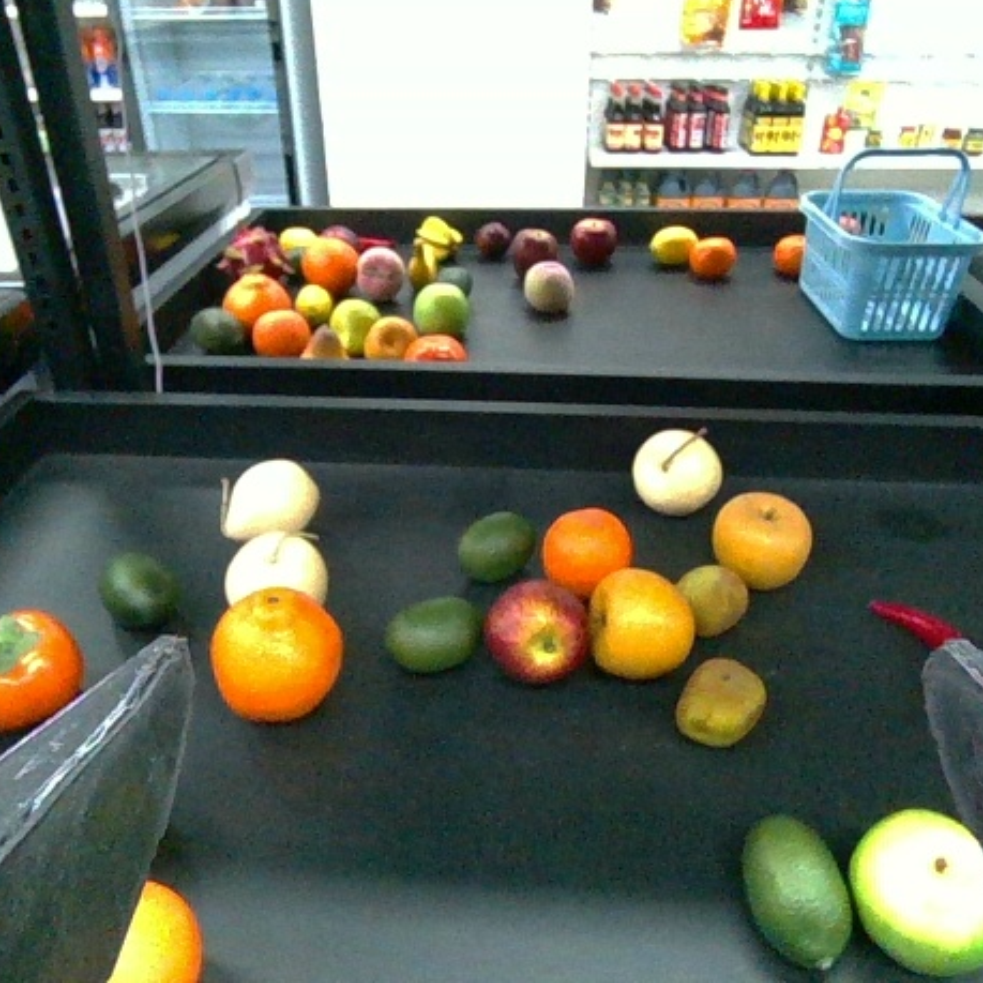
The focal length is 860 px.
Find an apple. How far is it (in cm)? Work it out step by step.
Position in the image: (536, 632)
Opposite edges: (502, 596), (574, 669)
Size in pixels = √((574 − 502)² + (669 − 596)²) = 103 px
True size ≈ 8.0 cm
Depth = focal length × true size / size in pixels = 860 × 8.0 / 103 = 66.8 cm
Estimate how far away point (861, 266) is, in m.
1.301
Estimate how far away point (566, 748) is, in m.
0.625
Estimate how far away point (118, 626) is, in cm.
75.3
